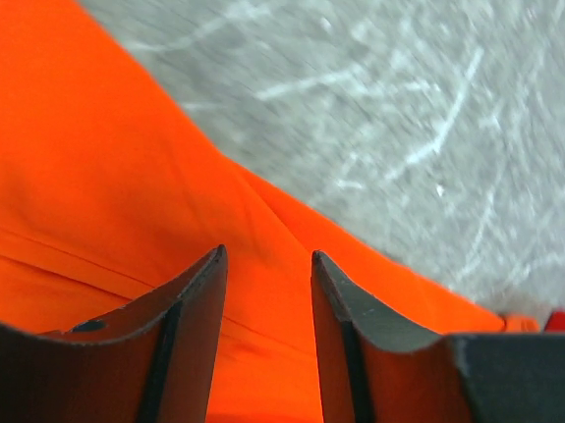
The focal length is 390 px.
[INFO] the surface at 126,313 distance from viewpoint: 8.4 cm.
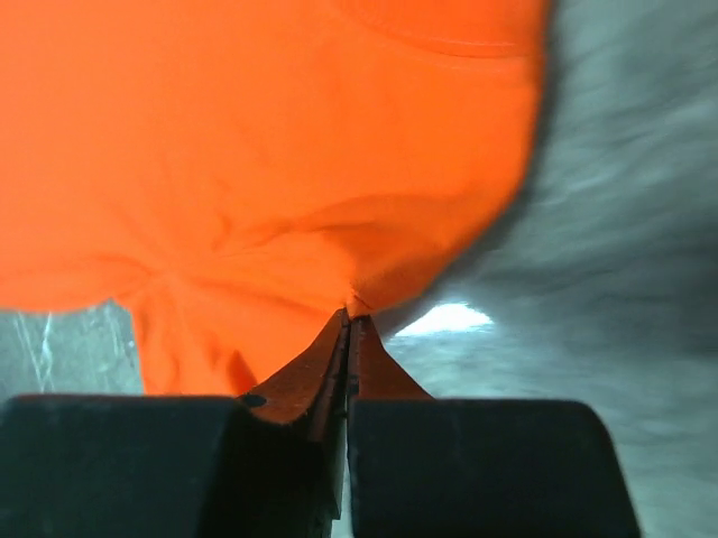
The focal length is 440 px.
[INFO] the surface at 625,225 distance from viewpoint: 13.8 cm.
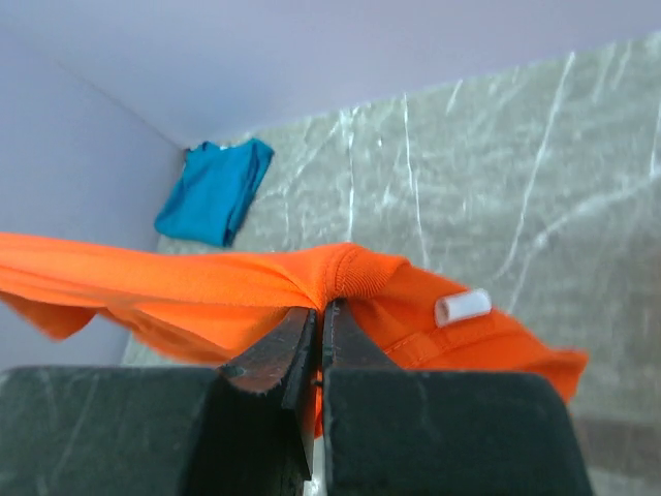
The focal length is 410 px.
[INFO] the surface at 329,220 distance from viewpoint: 64.9 cm.
